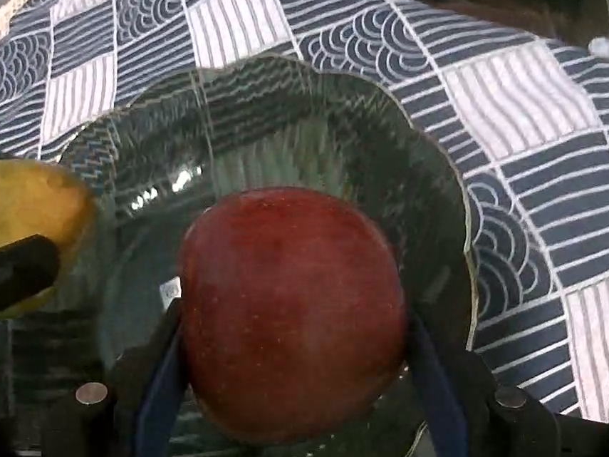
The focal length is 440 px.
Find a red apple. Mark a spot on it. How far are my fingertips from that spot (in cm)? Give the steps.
Where the fingertips would meet: at (304, 321), depth ≈ 12.9 cm
Red apple: at (295, 316), depth ≈ 8.7 cm
Forward = object depth - fingertip depth = 8.7 - 12.9 = -4.2 cm
Right of the fingertips ≈ -0.2 cm
Down from the fingertips ≈ -1.3 cm
Distance = √(forward² + right² + down²) = √((-4.2)² + (-0.2)² + (-1.3)²) = 4.4 cm
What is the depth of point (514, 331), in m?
0.16
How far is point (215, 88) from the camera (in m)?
0.28
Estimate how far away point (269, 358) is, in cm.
8.7
